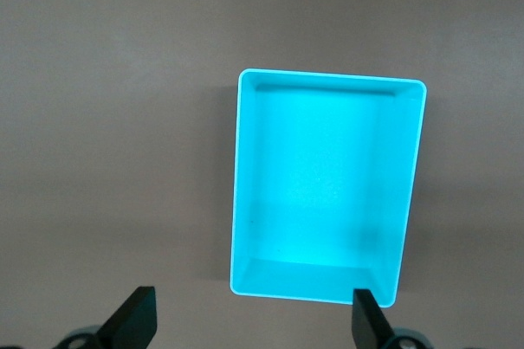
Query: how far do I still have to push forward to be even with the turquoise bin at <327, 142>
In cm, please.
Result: 38.7 cm
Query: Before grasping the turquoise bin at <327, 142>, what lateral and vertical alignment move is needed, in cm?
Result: Right 9.3 cm; up 6.6 cm
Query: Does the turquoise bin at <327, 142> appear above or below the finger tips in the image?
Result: Above
